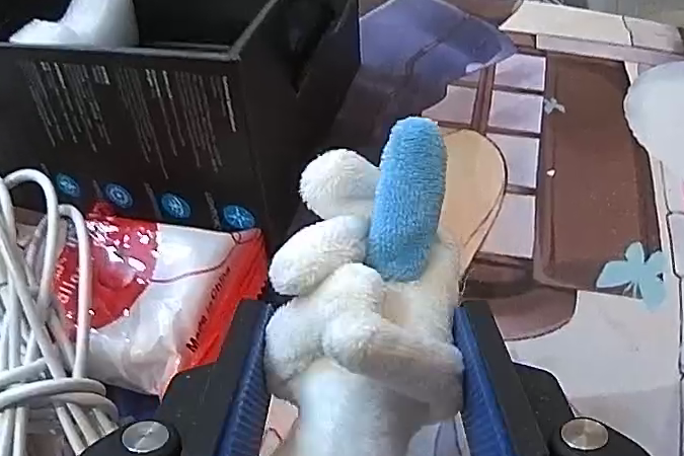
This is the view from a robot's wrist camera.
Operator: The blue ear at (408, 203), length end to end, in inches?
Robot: 1.2 in
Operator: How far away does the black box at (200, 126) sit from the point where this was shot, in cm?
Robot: 16.0 cm
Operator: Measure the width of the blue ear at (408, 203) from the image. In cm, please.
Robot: 1.2 cm
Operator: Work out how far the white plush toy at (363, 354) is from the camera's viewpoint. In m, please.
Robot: 0.094 m
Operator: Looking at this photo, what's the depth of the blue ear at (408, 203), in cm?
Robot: 11.3 cm
